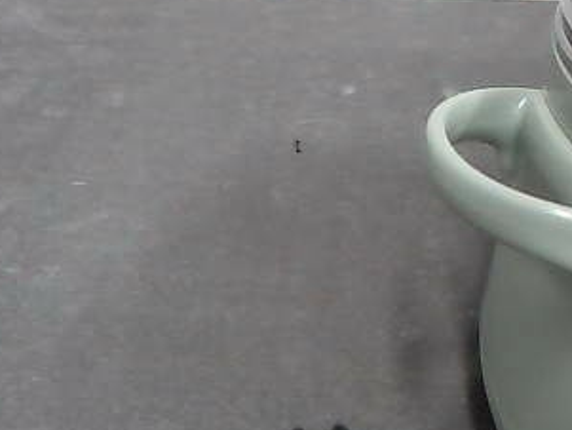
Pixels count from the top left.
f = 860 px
Input: Of the two, the spot at (21, 40) and the spot at (154, 255), which is closest to the camera?
(A) the spot at (154, 255)
(B) the spot at (21, 40)
Output: A
Input: Work out whether the spot at (544, 286) or the spot at (324, 170) is the more distant one.
(A) the spot at (544, 286)
(B) the spot at (324, 170)
Output: B
Input: farther from camera: the spot at (398, 278) than the spot at (154, 160)?
(A) Yes
(B) No
Output: B
Input: In this picture, how far from the camera is the spot at (337, 217)?
(A) 16.3 inches
(B) 43.5 inches
(C) 10.0 inches
(D) 26.6 inches
Output: A
Input: Judging from the image, how far is the spot at (544, 286) from the spot at (154, 255)?
(A) 3.7 inches
(B) 12.2 inches
(C) 8.2 inches
(D) 5.5 inches
Output: C
